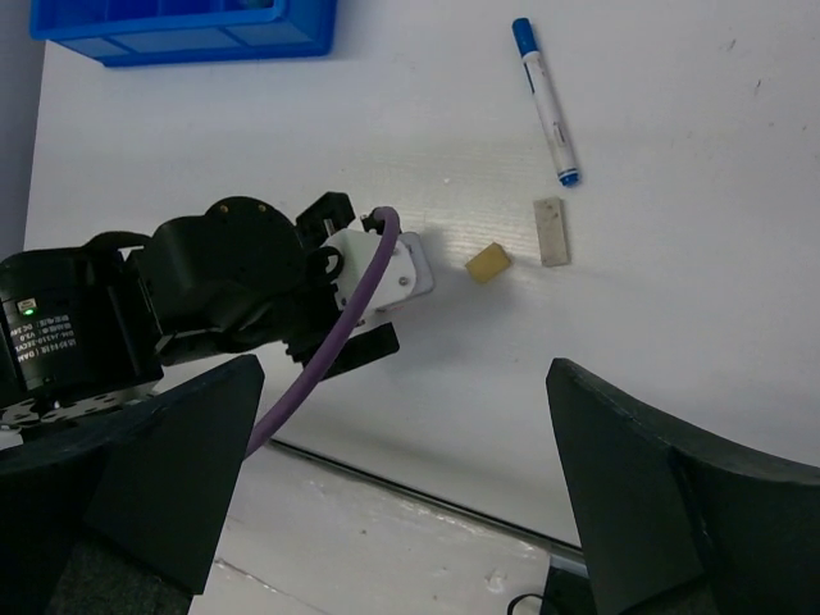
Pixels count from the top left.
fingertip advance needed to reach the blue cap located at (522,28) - 35 centimetres
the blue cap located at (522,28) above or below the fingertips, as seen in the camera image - above
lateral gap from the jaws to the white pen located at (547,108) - right: 10 centimetres
